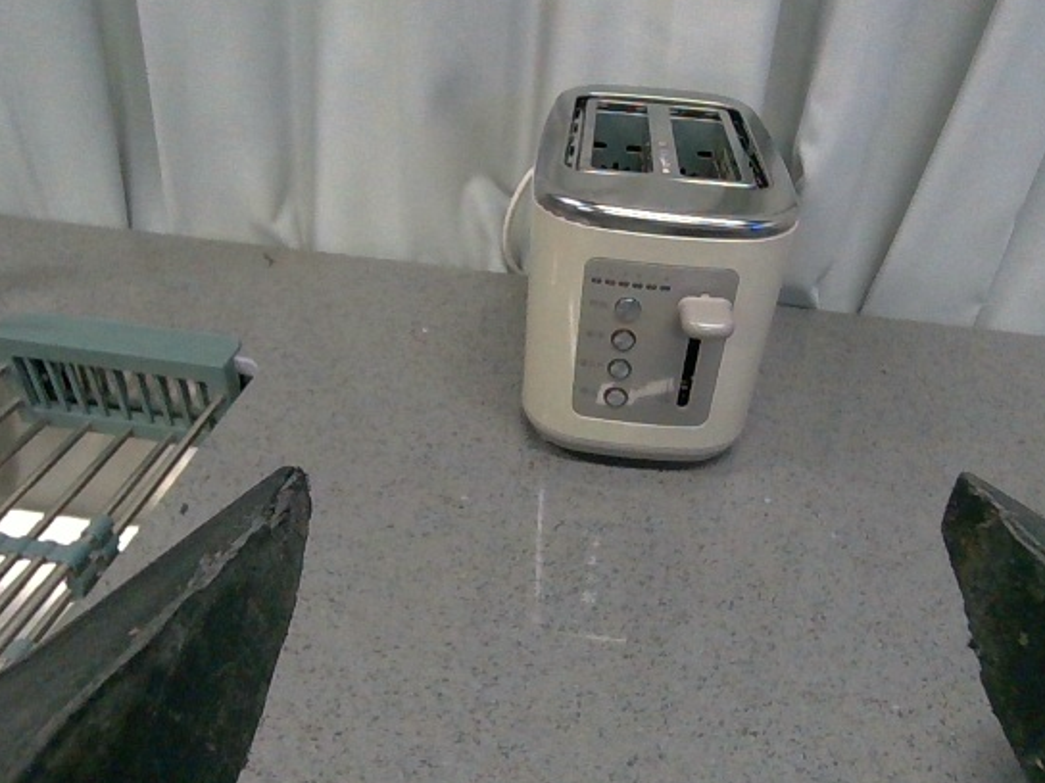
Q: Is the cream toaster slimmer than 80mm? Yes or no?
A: no
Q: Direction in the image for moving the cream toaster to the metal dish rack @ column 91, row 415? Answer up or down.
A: down
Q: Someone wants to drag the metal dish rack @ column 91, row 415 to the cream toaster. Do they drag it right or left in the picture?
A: right
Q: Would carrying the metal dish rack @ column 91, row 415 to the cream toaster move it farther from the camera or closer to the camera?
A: closer
